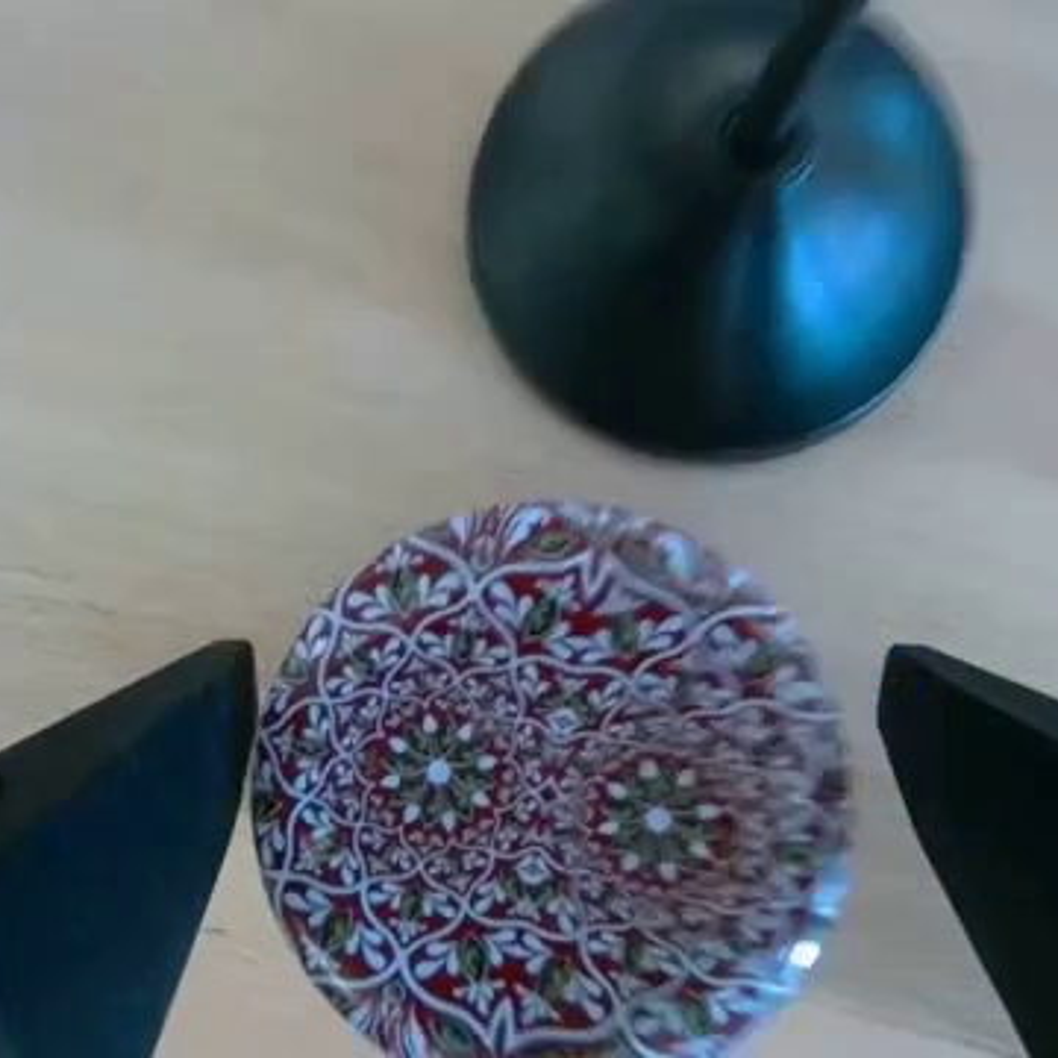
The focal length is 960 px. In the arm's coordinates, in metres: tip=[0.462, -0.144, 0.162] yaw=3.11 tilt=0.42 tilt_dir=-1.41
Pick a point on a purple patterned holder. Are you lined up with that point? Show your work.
Purple patterned holder: at (553, 794)
Where the gripper would land: (582, 689)
Offset right in the image ≈ -0.003 m
Offset up in the image ≈ -0.009 m
Image right, in the arm's axes = (cos(yaw), sin(yaw)) = (cos(3.11), sin(3.11)) = (-1.000, 0.032)
Image up, in the arm's axes = (-sin(yaw), cos(yaw)) = (-0.032, -1.000)
Move = offset right × image right + offset up × image up = -0.003 × (-1.000, 0.032) + (-0.009) × (-0.032, -1.000) = (0.003, 0.009) m
Goal = tip + move = (0.462, -0.144) + (0.003, 0.009) = (0.465, -0.135) m
Length of the move = √(0.003² + 0.009²) = 0.009 m
Lined up (within 0.02 m)? 0.009 < 0.02, so yes
